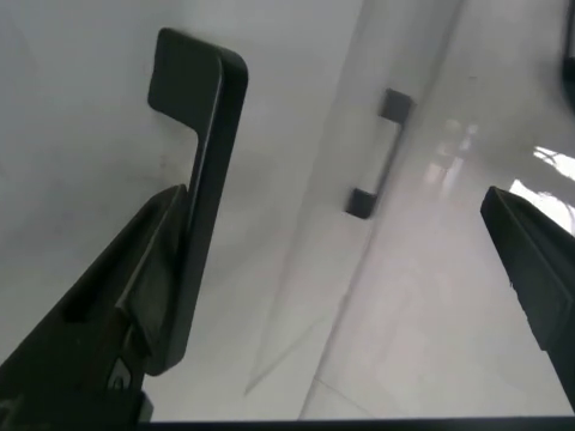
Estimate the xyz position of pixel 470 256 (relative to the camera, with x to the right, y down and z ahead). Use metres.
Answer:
(0.230, 0.052, 0.483)

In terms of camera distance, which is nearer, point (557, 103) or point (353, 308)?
point (557, 103)

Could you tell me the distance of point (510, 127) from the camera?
1.434 feet

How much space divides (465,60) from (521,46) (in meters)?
0.059

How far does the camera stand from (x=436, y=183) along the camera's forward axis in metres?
0.490

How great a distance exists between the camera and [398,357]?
1.817 ft

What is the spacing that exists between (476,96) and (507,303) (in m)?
0.255

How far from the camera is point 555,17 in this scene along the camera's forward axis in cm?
39.9

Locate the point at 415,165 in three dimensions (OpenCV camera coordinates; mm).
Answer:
(164, -64, 500)

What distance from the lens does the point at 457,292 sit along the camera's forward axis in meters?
0.498

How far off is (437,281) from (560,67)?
28.4 cm

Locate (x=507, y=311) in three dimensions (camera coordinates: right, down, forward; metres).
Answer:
(0.273, 0.120, 0.471)

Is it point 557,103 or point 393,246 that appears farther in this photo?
point 393,246

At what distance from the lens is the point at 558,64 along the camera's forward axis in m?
0.404

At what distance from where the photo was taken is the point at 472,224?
1.563 feet

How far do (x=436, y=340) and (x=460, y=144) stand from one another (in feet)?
0.860

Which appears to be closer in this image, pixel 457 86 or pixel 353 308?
pixel 457 86

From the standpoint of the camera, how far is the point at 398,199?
0.520m

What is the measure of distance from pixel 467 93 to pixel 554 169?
130 millimetres

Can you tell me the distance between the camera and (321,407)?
640 millimetres

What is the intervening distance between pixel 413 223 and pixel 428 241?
0.030 meters
